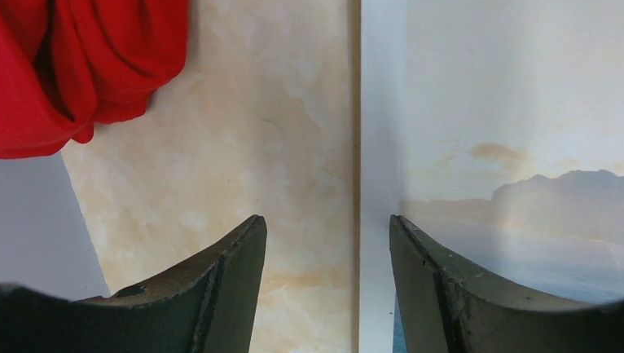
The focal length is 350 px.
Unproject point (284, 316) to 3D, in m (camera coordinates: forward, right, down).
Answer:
(0.190, -0.015, 0.076)

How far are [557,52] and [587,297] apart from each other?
0.311ft

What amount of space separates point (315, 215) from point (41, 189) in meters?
0.20

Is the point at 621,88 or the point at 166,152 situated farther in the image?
the point at 166,152

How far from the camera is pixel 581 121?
0.396 ft

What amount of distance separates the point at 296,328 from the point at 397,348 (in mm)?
55

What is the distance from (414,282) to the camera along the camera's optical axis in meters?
0.11

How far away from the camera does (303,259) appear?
17.8 cm

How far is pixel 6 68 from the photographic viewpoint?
0.12m

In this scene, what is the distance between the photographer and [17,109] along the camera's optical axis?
13.0 cm

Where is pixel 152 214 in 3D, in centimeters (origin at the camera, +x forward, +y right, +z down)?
(20.9, -9.3, 2.2)

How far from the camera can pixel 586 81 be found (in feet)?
0.39

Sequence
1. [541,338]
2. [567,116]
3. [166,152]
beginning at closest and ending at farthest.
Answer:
1. [541,338]
2. [567,116]
3. [166,152]

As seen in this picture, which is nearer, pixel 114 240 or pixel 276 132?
pixel 276 132

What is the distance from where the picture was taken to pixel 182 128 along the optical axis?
0.19m

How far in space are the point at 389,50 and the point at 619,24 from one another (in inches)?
3.00

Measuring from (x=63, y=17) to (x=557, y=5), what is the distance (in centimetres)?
17.9

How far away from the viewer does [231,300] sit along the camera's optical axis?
3.84 inches

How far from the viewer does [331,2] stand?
14.5cm

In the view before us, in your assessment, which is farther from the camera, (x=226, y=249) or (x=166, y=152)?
(x=166, y=152)

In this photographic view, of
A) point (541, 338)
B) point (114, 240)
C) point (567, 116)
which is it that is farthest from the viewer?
point (114, 240)

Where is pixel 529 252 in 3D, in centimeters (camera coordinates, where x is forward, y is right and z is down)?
(13.7, 8.7, 3.1)

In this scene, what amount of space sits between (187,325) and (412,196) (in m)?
0.11
